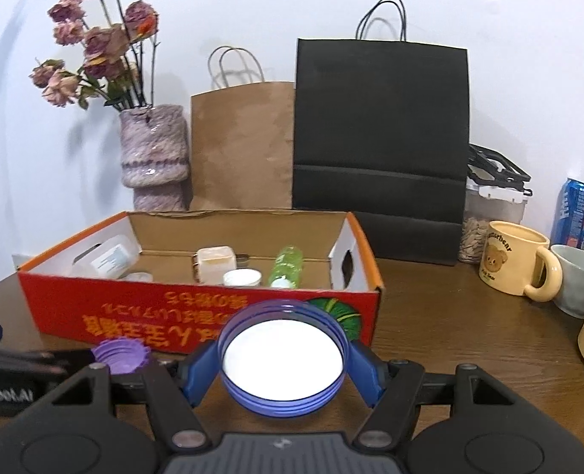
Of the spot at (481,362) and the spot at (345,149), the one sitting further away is the spot at (345,149).
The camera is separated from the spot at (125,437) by 4.8 cm.
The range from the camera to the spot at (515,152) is 46.1 cm.
